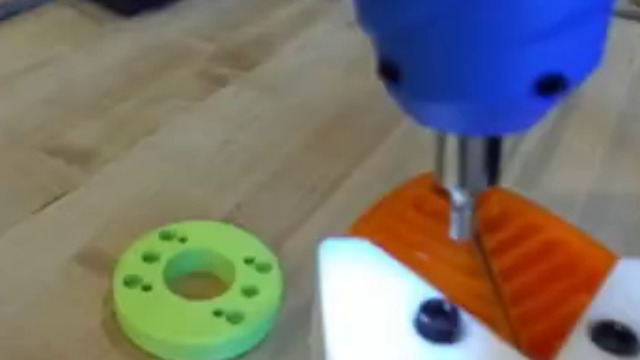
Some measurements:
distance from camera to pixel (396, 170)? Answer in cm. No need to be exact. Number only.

49

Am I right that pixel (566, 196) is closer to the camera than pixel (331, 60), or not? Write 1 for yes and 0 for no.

1

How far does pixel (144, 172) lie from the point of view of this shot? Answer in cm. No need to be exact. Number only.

45

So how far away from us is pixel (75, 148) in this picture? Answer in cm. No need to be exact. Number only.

46

